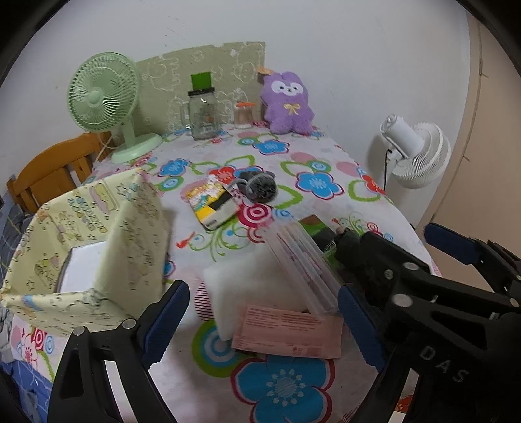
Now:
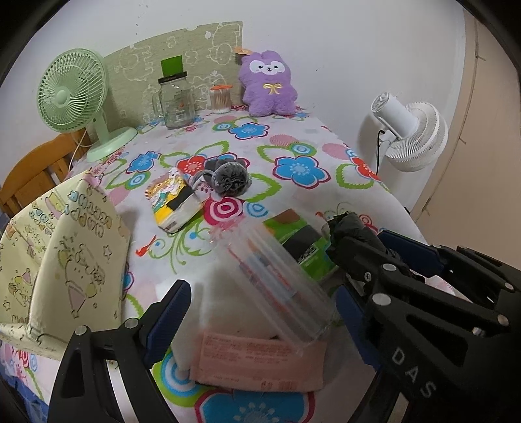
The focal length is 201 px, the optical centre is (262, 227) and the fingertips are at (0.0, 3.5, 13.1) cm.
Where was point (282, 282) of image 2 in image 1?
[313, 263]
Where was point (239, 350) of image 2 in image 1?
[276, 319]
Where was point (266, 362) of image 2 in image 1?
[298, 329]
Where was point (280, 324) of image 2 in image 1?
[311, 296]
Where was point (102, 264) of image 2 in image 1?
[152, 249]
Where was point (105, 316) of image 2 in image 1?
[152, 294]
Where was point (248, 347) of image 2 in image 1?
[284, 317]
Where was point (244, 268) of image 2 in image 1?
[282, 254]
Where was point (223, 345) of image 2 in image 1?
[263, 315]
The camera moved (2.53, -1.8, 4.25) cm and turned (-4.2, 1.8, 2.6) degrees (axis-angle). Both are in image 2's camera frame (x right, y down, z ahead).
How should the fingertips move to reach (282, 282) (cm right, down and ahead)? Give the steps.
In image 1: (313, 263)
Lens distortion: small
With the camera's turn undone = (313, 263) rotated by (4.2, -1.8, -2.6) degrees = (307, 246)
Disparity in y = 246 - 282 = -36 px
Pixels from centre = 246 - 227 = 19 px
Depth = (focal length * move down - pixels from centre * move ahead) / disparity = (201 * (-1.8) - 19 * 4.25) / (-36) = (-361.8 - 80.75) / (-36) = -442.55 / (-36) = 12.3 cm
Right of the camera: about 1.3 cm
Down from the camera: about 3.5 cm
Offset = (right, down, depth) - fingertips = (1.3, 3.5, 12.3) - (0.0, 3.5, 13.1) = (1.3, 0.0, -0.8) cm
Between the fingers? yes
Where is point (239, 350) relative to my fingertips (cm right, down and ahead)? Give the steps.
In image 1: (276, 319)
Lens distortion: too large to triangulate
Estimated depth: about 11.5 cm
Right of the camera: about -1.5 cm
Down from the camera: about 8.2 cm
Offset = (right, down, depth) - fingertips = (-1.5, 8.2, 11.5) - (0.0, 3.5, 13.1) = (-1.5, 4.7, -1.6) cm
Between the fingers? no
